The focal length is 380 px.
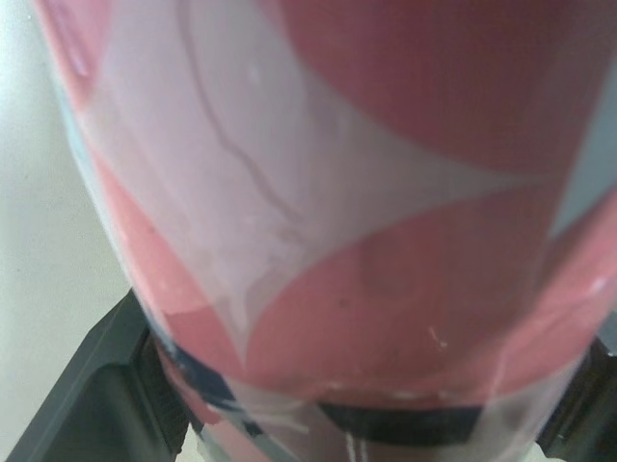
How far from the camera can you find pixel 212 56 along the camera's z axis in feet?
0.24

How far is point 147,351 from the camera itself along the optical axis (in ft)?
0.21

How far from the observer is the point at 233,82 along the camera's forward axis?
2.99 inches

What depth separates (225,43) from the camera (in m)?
0.07

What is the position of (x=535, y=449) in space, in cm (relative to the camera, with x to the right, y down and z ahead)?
(3.9, 3.8, 6.4)

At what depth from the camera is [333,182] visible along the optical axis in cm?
7.5

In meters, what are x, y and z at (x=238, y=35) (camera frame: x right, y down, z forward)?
(-0.014, -0.038, 0.074)

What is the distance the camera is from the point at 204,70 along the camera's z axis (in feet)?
0.25

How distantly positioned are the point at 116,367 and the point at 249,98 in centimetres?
5.5

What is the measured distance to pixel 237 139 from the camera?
78 mm

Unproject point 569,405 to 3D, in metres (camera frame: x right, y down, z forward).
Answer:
(0.043, 0.030, 0.062)

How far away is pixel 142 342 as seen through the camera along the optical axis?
0.210ft

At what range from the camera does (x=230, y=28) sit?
7.4 cm
